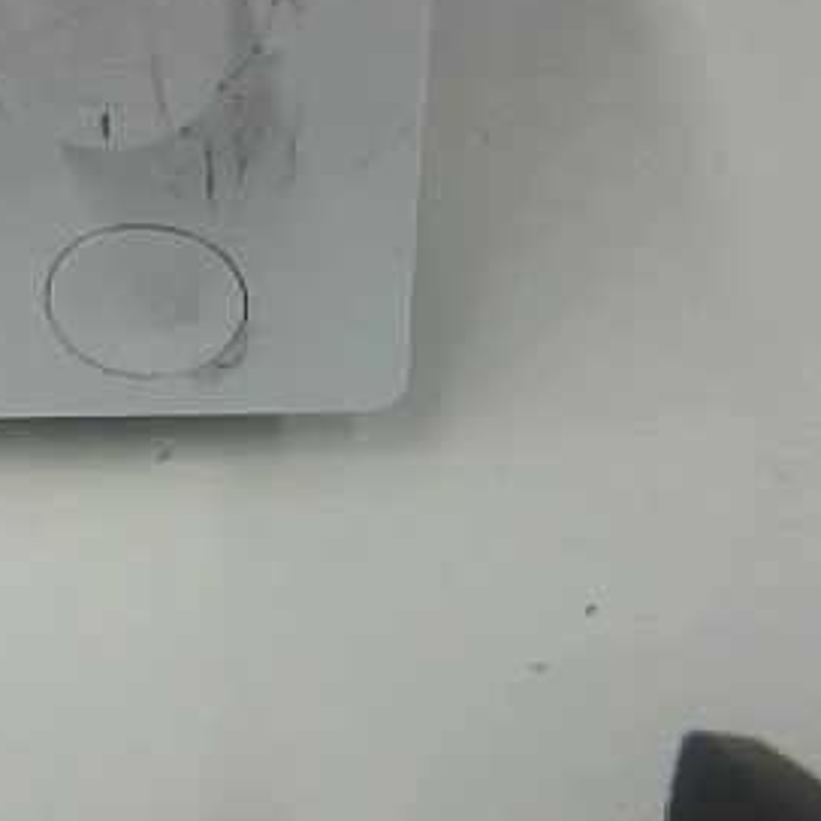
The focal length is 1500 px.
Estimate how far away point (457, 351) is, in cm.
31.8
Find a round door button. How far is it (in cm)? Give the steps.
Location: (146, 300)
Opposite edges: (49, 301), (245, 301)
Apparent span = 245 − 49 = 196 px
Physical span ≈ 3.4 cm
Distance = focal length × physical span ÷ apparent span = 1500 × 3.4 ÷ 196 = 26.0 cm
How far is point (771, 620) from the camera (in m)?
0.265
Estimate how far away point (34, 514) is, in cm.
29.1
